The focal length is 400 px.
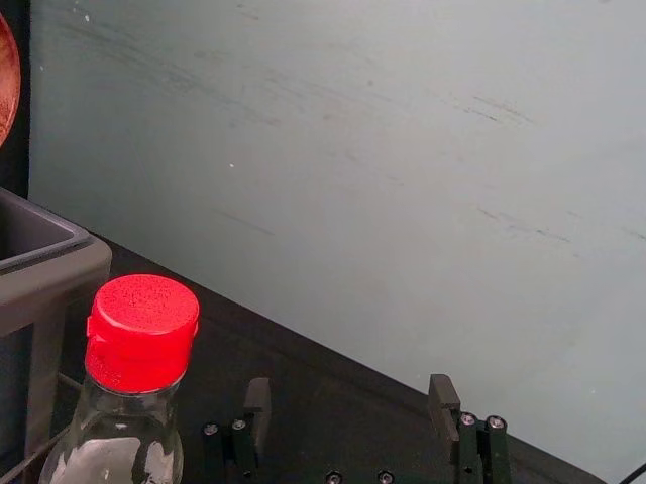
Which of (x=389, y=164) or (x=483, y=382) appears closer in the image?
(x=389, y=164)

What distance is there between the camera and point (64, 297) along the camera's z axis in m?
0.13

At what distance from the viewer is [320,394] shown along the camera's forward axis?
1.117 ft

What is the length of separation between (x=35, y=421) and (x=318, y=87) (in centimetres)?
55.8

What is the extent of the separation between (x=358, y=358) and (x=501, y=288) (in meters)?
0.28

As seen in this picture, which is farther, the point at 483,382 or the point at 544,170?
the point at 483,382

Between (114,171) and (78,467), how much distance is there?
0.72m

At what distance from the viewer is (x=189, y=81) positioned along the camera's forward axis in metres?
0.65

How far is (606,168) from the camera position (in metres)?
0.54

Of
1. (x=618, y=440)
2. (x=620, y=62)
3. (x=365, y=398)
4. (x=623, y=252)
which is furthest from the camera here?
(x=618, y=440)

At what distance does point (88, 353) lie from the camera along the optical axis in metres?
0.11

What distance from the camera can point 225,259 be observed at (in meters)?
0.74

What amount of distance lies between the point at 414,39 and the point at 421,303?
40.5cm

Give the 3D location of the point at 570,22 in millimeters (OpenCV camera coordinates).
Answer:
(315, -280, 500)

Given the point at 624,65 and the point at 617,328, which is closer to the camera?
the point at 624,65

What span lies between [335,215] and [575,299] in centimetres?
39.3

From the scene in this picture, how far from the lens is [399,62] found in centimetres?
56.4

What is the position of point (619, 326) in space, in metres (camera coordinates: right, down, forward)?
(0.450, 0.127, 0.598)

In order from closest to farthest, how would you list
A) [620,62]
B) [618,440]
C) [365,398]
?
[365,398] < [620,62] < [618,440]

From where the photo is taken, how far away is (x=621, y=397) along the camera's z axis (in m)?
0.63

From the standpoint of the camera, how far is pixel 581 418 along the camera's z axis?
0.66 m

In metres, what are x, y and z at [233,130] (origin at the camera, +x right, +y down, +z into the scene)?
(-0.147, -0.187, 0.659)

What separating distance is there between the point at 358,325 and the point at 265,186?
0.969 ft
